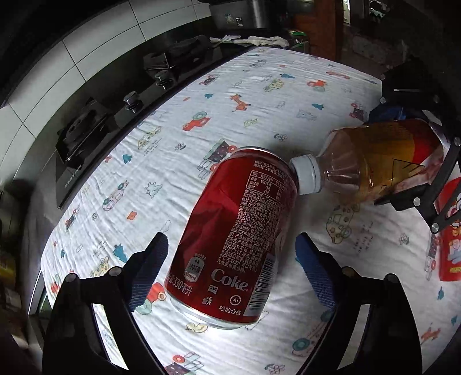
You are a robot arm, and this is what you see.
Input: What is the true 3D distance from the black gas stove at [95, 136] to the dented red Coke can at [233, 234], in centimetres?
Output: Close to 49 centimetres.
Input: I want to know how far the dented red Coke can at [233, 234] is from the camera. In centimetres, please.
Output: 9 centimetres, roughly.
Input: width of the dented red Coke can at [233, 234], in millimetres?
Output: 57 millimetres
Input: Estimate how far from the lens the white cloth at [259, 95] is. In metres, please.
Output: Around 0.25 metres.
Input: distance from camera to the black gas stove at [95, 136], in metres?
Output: Its depth is about 0.37 metres.
